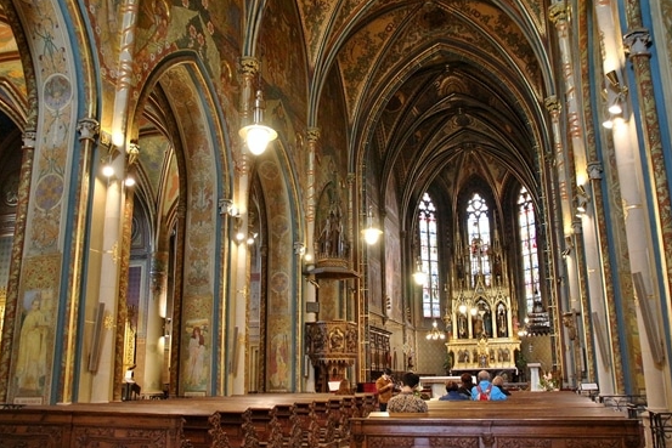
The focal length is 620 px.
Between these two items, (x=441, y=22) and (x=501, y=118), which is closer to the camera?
(x=441, y=22)

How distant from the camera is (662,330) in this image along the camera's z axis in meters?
6.13

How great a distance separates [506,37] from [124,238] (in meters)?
16.0

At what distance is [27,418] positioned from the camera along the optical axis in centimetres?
631

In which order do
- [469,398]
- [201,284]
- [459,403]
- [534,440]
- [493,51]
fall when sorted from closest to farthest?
1. [534,440]
2. [459,403]
3. [469,398]
4. [201,284]
5. [493,51]

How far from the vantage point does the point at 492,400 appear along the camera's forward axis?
9.66 meters

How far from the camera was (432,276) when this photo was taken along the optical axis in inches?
1393

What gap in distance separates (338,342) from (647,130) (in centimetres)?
1218

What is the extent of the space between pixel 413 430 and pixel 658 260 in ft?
9.63

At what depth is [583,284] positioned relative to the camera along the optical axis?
12.6 meters

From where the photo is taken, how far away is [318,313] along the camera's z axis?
19277 mm

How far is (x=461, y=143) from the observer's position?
106 ft

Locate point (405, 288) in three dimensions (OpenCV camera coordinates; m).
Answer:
(3.56, 3.31, 31.82)

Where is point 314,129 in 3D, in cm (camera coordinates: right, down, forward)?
(-65, -283, 1840)

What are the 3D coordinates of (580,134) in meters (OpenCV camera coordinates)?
(4.44, -1.64, 11.21)

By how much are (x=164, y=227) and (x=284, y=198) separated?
7938mm

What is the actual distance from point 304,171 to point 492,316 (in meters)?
17.0

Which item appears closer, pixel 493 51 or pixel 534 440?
pixel 534 440

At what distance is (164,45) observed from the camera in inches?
450

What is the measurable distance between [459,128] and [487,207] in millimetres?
6948

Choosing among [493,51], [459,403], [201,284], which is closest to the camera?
[459,403]

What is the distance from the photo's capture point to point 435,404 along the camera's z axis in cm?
840
